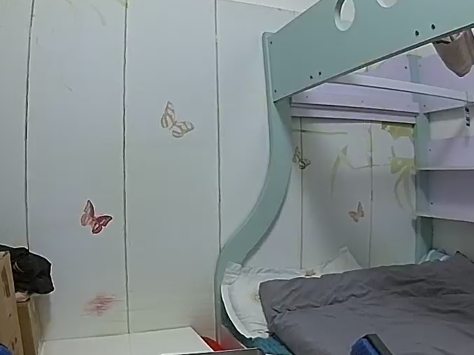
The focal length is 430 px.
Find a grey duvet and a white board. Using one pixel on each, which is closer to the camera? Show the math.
Grey duvet: at (459, 332), depth ≈ 111.3 cm
White board: at (169, 34), depth ≈ 169.7 cm
Comparison: 111.3 < 169.7
Closer: grey duvet
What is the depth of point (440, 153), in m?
1.909
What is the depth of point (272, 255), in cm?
186.0
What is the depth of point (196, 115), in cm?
174.5
